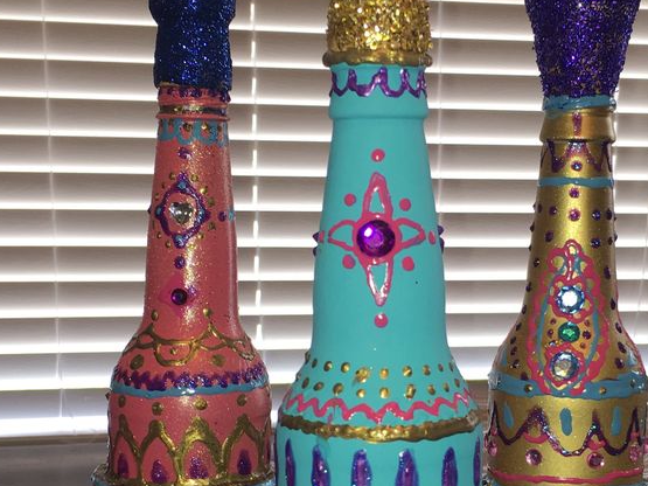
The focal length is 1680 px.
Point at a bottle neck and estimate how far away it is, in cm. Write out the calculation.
Pixel: (192, 217)
Edge pixels: (192, 89), (192, 332)
Size in pixels = 332 - 89 = 243 px
Physical size ≈ 9.1 cm
Depth = focal length · physical size / size in pixels = 1680 · 9.1 / 243 = 62.9 cm
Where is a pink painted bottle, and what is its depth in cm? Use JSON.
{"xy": [175, 397], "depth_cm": 62.1}
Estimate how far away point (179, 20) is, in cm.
61.0
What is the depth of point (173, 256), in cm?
62.8
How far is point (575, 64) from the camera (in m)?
0.601
